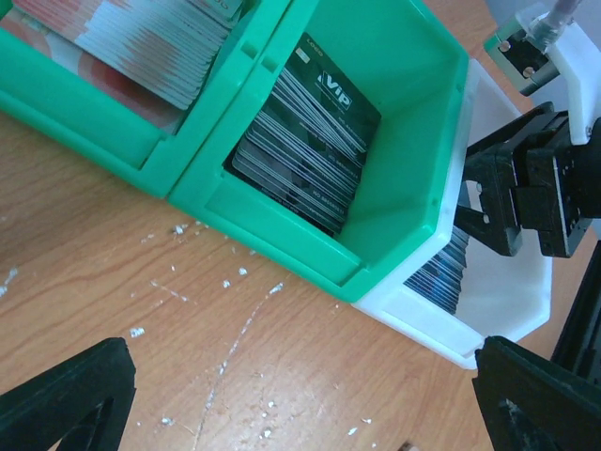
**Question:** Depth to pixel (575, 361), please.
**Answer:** 40.6 cm

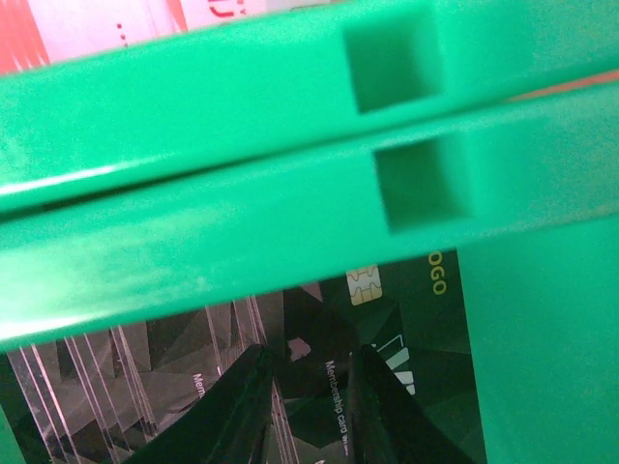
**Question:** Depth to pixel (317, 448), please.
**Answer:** 10.6 cm

